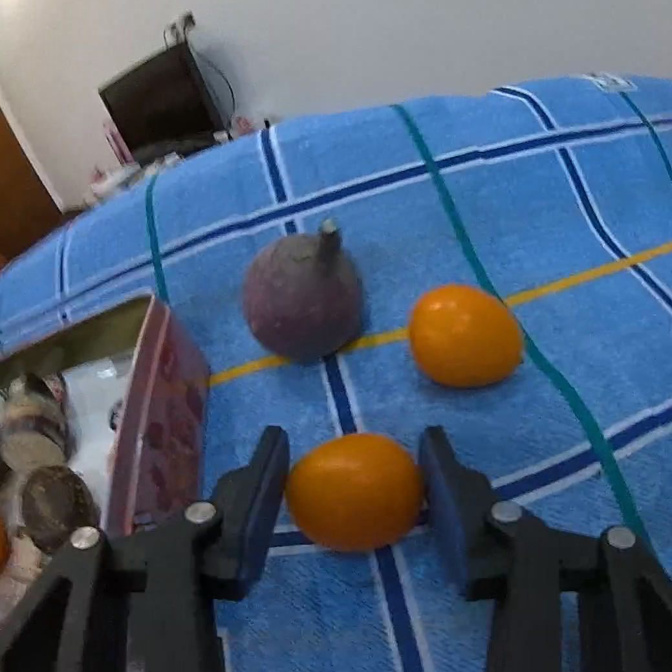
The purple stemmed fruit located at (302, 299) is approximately 4.8 cm in width.
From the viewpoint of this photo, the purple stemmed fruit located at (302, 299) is 14.3 cm away.
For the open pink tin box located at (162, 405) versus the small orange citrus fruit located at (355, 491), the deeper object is the open pink tin box.
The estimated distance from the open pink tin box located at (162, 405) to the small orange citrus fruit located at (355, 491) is 8.4 cm.
